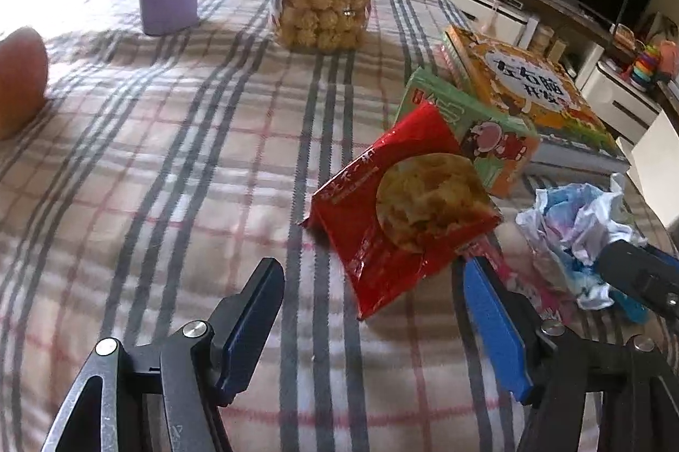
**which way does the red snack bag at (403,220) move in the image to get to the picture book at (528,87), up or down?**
up

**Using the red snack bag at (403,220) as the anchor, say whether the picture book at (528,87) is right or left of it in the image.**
right

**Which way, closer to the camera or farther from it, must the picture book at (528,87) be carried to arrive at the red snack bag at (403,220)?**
closer

